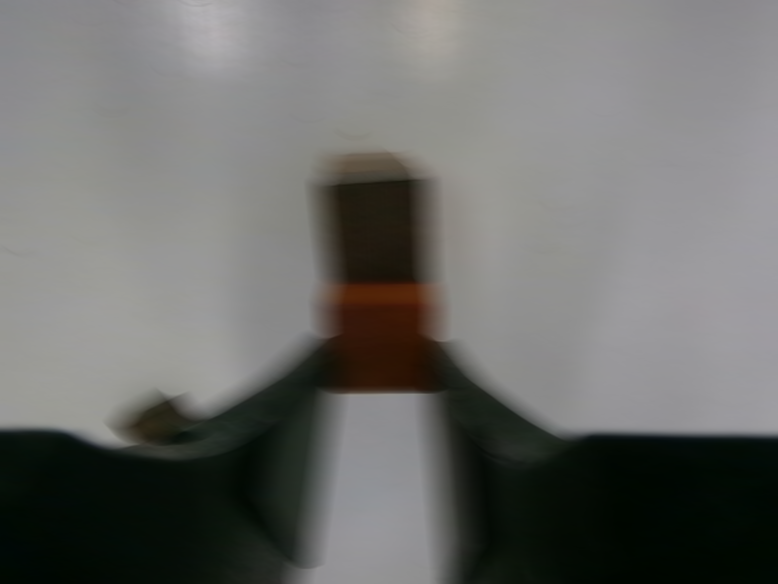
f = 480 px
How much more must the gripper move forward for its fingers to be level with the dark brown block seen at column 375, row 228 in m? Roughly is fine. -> Still 0.02m.
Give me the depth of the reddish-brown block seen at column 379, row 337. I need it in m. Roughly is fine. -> 0.13m or so.
